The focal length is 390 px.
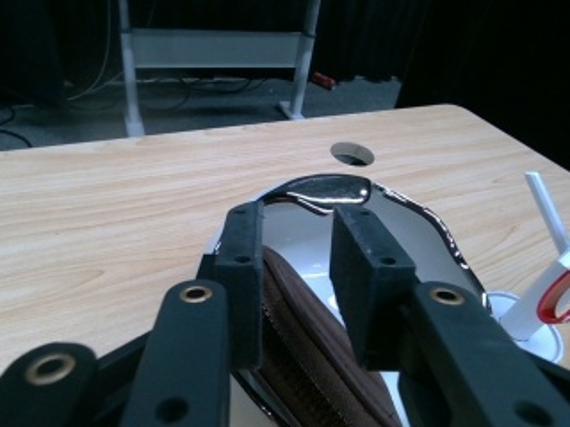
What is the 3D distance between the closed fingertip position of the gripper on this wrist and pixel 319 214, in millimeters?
58

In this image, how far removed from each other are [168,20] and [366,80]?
4.451 feet

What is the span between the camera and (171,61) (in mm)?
1514

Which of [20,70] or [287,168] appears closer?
[287,168]

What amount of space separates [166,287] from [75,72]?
170.6cm

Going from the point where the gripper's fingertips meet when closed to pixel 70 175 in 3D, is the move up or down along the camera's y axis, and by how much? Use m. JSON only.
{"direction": "up", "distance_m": 0.042}

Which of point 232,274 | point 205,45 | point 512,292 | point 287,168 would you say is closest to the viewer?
point 232,274

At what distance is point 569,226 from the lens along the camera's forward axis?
15.57 inches

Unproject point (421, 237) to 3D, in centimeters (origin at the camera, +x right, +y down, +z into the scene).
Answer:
(6.8, 1.2, 20.0)

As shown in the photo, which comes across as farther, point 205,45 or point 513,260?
point 205,45

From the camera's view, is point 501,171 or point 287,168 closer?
point 287,168

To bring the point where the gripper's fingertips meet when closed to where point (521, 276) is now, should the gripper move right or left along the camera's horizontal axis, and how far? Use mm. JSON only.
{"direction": "right", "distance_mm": 192}

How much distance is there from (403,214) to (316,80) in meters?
2.18

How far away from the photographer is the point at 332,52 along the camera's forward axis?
2151 mm

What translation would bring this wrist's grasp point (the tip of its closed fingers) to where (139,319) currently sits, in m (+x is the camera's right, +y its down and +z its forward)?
(-0.095, 0.060, 0.126)

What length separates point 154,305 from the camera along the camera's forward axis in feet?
0.82

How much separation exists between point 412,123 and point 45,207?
0.44 metres

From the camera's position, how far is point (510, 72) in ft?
3.65

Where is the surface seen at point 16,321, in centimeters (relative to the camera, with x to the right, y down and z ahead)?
(-16.4, 6.6, 22.4)

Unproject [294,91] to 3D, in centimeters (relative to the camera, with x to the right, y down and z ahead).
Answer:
(4.2, -56.1, 178.4)

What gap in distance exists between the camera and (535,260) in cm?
34.8

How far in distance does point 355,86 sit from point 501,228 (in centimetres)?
215.0

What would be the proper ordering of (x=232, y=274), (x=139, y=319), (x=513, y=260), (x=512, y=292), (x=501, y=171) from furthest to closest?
(x=501, y=171)
(x=513, y=260)
(x=512, y=292)
(x=139, y=319)
(x=232, y=274)

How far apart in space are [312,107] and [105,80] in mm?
1015

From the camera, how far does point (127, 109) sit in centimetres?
153.8

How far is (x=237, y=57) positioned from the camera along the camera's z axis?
1.62m

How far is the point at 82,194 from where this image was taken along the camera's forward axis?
318 mm
